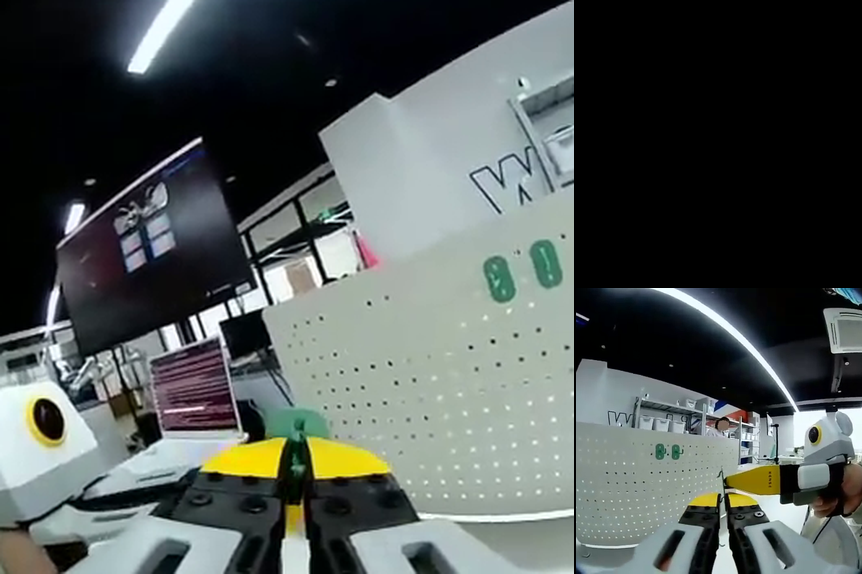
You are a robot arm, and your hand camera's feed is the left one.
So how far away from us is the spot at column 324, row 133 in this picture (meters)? Close to 3.023 m.
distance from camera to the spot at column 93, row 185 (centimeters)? Estimated at 269.8 cm.
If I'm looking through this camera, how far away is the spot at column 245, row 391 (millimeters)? Estimated at 2697 mm.
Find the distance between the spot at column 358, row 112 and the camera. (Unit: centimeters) 277.2 cm from the camera.
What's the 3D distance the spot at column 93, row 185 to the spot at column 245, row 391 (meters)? About 2.272 m, straight-line.
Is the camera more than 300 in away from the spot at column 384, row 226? no
